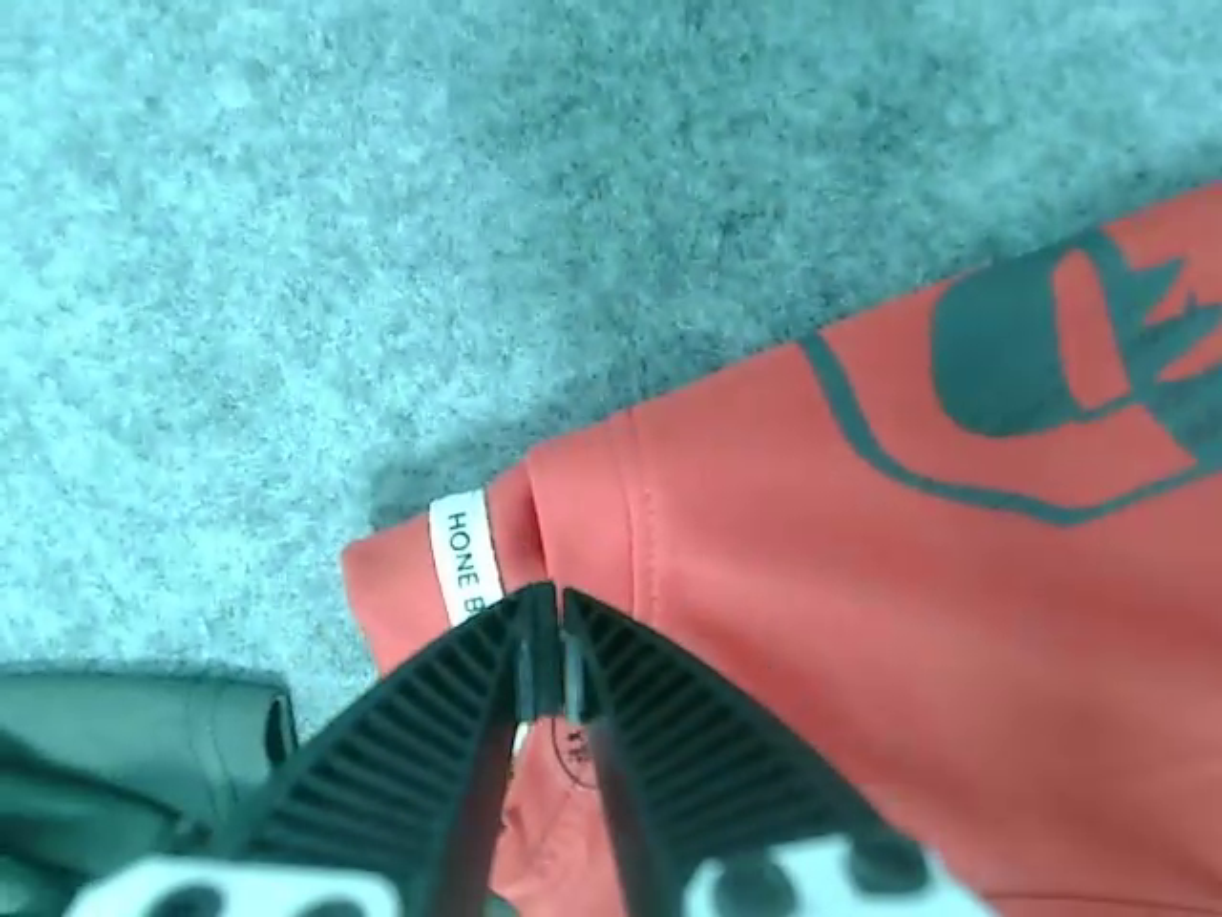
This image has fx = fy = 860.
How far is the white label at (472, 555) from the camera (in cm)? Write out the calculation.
Physical size ~ 1.0 cm
Endpoints: (436, 563), (494, 551)
Size in the image = sqrt((494 - 436)**2 + (563 - 551)**2) = 59 px
Distance from the camera = focal length * physical size / size in the image = 860 * 1.0 / 59 = 14.6 cm
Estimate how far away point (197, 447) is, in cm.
16.7
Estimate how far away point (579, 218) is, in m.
0.15
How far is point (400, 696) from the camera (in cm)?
10.2
